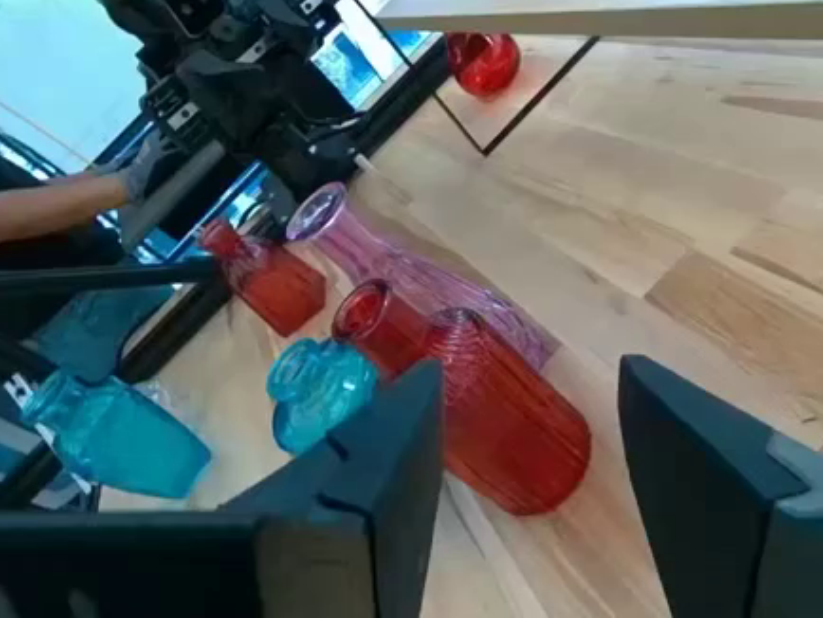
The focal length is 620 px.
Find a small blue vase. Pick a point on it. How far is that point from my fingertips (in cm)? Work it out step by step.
Where the fingertips would meet: pixel (535, 382), depth ≈ 10.9 cm
Small blue vase: pixel (124, 444), depth ≈ 45.3 cm
Ahead = object depth - fingertip depth = 45.3 - 10.9 = 34.4 cm
Right of the fingertips ≈ -27.2 cm
Down from the fingertips ≈ 10.6 cm
Distance = sqrt(ahead^2 + right^2 + down^2) = sqrt(34.4^2 + (-27.2)^2 + 10.6^2) = 45.1 cm
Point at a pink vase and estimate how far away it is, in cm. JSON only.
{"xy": [325, 226], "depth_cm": 26.5}
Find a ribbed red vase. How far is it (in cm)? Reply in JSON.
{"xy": [514, 427], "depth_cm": 25.1}
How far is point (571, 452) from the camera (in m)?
0.272
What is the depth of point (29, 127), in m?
2.706
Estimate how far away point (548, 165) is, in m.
0.464
